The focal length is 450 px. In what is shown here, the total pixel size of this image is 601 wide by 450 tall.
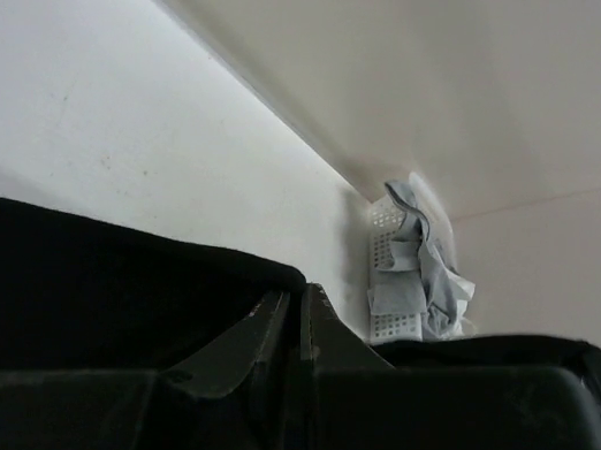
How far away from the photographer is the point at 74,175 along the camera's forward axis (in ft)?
1.244

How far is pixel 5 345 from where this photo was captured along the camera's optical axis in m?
0.230

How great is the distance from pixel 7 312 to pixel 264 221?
0.373 metres

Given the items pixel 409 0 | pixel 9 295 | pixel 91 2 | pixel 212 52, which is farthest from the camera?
pixel 212 52

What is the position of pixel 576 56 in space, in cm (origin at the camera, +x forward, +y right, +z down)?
(56.9, 35.3, -21.5)

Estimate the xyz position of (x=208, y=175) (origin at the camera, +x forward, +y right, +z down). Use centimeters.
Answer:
(51.6, -10.4, -5.6)

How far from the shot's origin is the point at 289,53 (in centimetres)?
59.7

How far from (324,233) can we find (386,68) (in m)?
0.257

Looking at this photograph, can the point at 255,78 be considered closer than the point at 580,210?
Yes

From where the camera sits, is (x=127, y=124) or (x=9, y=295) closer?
(x=9, y=295)

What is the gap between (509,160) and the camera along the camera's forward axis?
776 millimetres

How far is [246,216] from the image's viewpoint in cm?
55.6

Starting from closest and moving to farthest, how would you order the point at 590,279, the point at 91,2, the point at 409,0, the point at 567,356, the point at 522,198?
the point at 567,356
the point at 91,2
the point at 409,0
the point at 590,279
the point at 522,198

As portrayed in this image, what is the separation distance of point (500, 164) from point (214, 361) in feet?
2.658

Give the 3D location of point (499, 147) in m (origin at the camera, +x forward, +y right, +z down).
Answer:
(0.748, 0.334, -0.129)

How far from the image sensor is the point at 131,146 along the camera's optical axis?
0.435 metres

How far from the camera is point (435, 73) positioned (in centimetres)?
60.9

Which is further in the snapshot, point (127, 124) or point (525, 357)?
point (127, 124)

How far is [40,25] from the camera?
0.385 meters

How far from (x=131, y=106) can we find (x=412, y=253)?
1.501 ft

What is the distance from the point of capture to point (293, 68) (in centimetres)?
62.0

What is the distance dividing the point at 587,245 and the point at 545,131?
260 millimetres

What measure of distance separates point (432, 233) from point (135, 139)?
0.484m
